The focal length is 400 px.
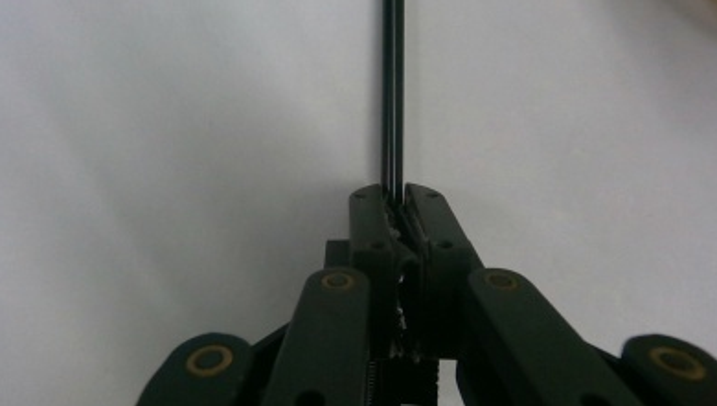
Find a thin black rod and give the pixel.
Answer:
(390,92)

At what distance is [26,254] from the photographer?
11.4 cm

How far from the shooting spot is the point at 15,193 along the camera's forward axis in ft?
0.37

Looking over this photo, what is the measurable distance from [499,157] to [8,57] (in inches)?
5.51

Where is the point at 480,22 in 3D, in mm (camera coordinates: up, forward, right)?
(51, 113, 35)

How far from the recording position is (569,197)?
11.8 cm

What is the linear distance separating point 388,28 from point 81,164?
0.311 ft

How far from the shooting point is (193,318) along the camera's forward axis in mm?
118

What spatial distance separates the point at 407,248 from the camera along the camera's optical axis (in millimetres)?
87

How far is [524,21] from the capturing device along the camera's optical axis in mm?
113

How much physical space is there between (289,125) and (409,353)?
0.07 m

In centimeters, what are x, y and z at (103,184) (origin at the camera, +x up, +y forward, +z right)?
(0.5, 11.3, -7.3)

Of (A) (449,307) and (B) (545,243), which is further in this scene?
(B) (545,243)

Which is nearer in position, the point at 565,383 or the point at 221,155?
the point at 565,383

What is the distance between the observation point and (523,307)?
0.07 meters

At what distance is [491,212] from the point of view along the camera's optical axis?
0.12 metres

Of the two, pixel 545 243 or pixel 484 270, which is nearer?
pixel 484 270

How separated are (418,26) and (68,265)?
0.12 metres
